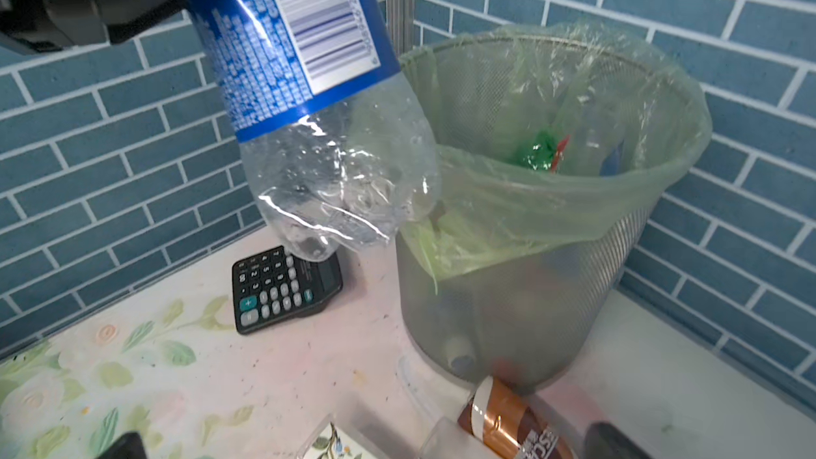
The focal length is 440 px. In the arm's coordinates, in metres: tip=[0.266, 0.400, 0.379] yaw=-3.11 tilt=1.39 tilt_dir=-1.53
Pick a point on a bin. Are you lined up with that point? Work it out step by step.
Bin: pixel (511, 263)
Spot straight below the gripper: below the image
Offset right in the image: about 0.117 m
Offset up in the image: about 0.198 m
Image right, in the arm's axes = (cos(yaw), sin(yaw)) = (cos(-3.11), sin(-3.11)) = (-1.000, -0.032)
Image up, in the arm's axes = (-sin(yaw), cos(yaw)) = (0.032, -1.000)
Move = offset right * image right + offset up * image up = 0.117 * (-1.000, -0.032) + 0.198 * (0.032, -1.000) = (-0.111, -0.202) m
Target = tip + move = (0.266, 0.400) + (-0.111, -0.202) = (0.155, 0.198) m
Length of the move = sqrt((-0.111)^2 + (-0.202)^2) = 0.230 m
Lined up (within 0.02 m)? 0.230 >= 0.02, so no
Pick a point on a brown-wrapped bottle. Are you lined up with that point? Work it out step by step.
Brown-wrapped bottle: pixel (498, 417)
Spot straight below the gripper: below the image
Offset right in the image: about 0.120 m
Offset up in the image: about 0.161 m
Image right, in the arm's axes = (cos(yaw), sin(yaw)) = (cos(-3.11), sin(-3.11)) = (-1.000, -0.032)
Image up, in the arm's axes = (-sin(yaw), cos(yaw)) = (0.032, -1.000)
Move = offset right * image right + offset up * image up = 0.120 * (-1.000, -0.032) + 0.161 * (0.032, -1.000) = (-0.115, -0.165) m
Target = tip + move = (0.266, 0.400) + (-0.115, -0.165) = (0.151, 0.235) m
Length of the move = sqrt((-0.115)^2 + (-0.165)^2) = 0.201 m
Lined up (within 0.02 m)? 0.201 >= 0.02, so no
